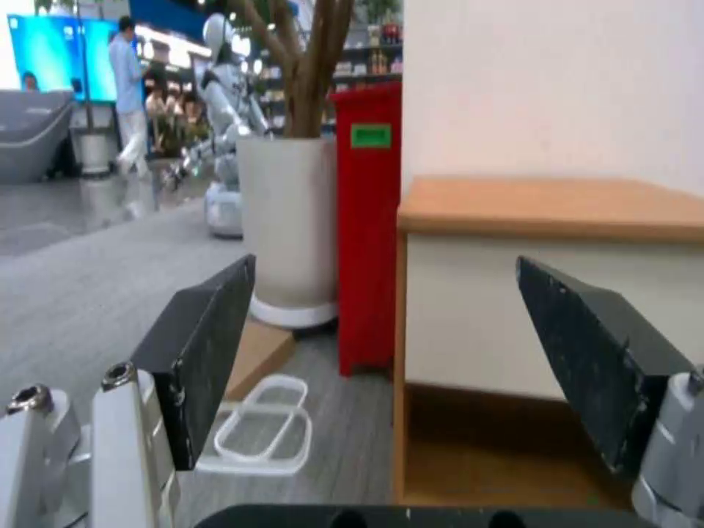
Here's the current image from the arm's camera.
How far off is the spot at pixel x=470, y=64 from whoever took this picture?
66.3 cm
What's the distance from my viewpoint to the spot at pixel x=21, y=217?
291.3 cm
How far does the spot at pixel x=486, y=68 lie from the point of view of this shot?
65.9 cm
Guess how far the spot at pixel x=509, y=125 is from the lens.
67.1 cm
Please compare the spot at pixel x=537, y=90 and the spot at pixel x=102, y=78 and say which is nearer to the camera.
The spot at pixel x=537, y=90
